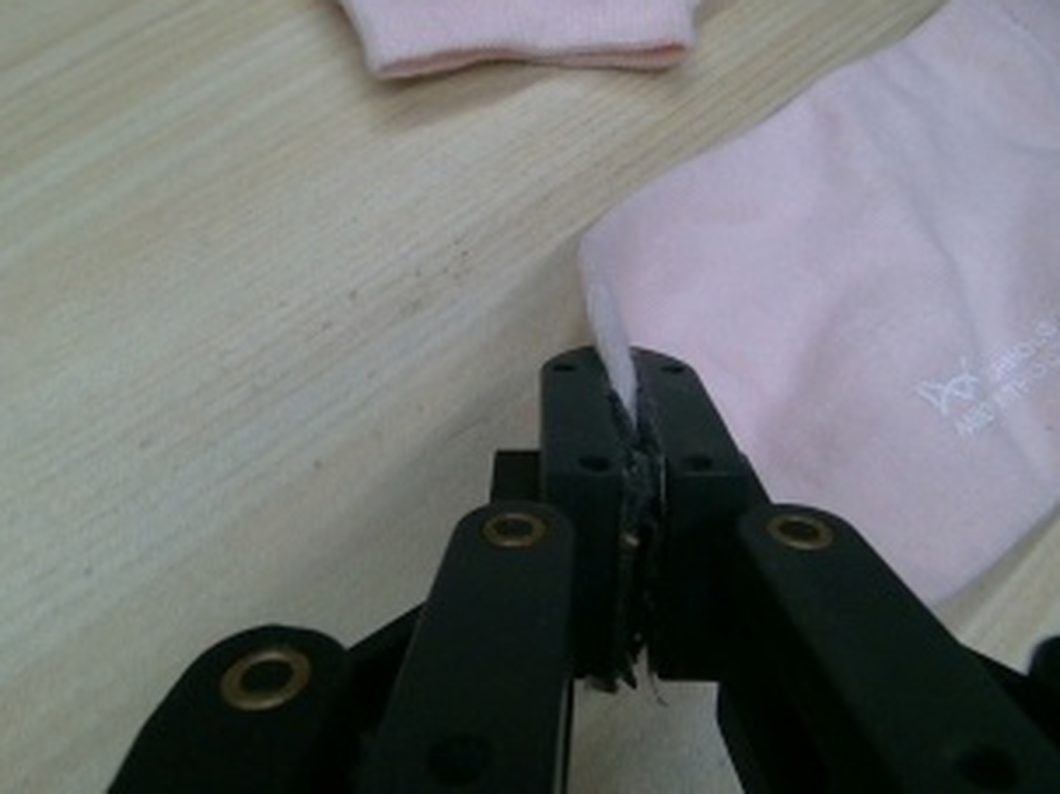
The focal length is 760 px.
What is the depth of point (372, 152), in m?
0.138
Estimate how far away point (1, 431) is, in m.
0.113
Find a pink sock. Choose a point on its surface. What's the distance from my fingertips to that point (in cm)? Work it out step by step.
Where the fingertips would meet: pixel (610, 425), depth: about 11.4 cm
Pink sock: pixel (449, 12), depth: about 14.4 cm
Ahead = object depth - fingertip depth = 14.4 - 11.4 = 3.0 cm
Right of the fingertips: about -2.8 cm
Down from the fingertips: about -7.6 cm
Distance = sqrt(ahead^2 + right^2 + down^2) = sqrt(3.0^2 + (-2.8)^2 + (-7.6)^2) = 8.6 cm
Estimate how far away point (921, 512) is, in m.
0.102
